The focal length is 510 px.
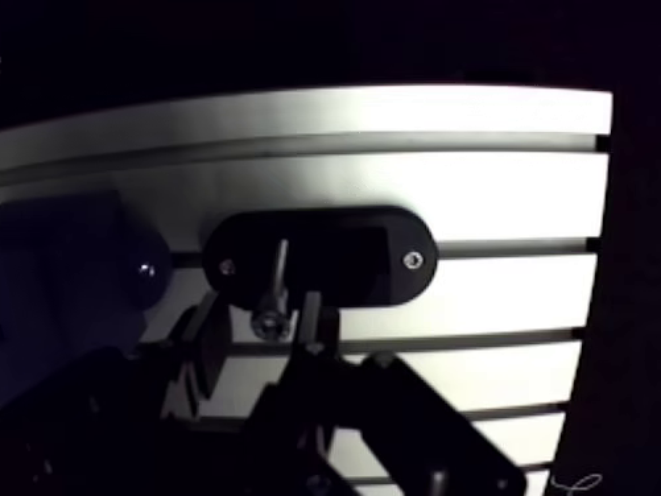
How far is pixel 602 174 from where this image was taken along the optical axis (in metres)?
0.207

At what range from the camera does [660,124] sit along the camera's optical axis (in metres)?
1.105

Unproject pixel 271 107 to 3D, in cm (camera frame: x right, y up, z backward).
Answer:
(-2.5, 5.9, -20.6)

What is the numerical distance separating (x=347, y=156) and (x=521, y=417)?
176 millimetres

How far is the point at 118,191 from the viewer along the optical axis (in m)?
0.222

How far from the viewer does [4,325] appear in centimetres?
17.1

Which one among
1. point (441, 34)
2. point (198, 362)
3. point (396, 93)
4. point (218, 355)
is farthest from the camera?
point (441, 34)

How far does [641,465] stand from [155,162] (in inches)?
77.84

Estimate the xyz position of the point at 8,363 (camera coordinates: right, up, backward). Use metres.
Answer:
(-0.136, -0.047, -0.178)

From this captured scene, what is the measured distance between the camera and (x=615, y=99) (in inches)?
43.12

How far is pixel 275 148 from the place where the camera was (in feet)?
0.715

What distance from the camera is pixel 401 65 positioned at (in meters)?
1.104

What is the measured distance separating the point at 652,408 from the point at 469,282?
165.2 centimetres

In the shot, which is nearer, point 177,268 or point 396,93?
point 396,93

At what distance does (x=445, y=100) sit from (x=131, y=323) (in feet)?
0.577

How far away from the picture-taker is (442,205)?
0.217 m

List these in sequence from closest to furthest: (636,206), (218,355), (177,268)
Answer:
(218,355) → (177,268) → (636,206)

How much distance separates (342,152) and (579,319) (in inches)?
5.77

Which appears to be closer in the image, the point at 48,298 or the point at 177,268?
the point at 48,298

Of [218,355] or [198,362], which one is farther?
[218,355]

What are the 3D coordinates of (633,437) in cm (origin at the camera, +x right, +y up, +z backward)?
(106.3, -66.5, -145.5)

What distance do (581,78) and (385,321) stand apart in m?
1.126

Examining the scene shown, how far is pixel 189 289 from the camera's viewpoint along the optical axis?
240 millimetres
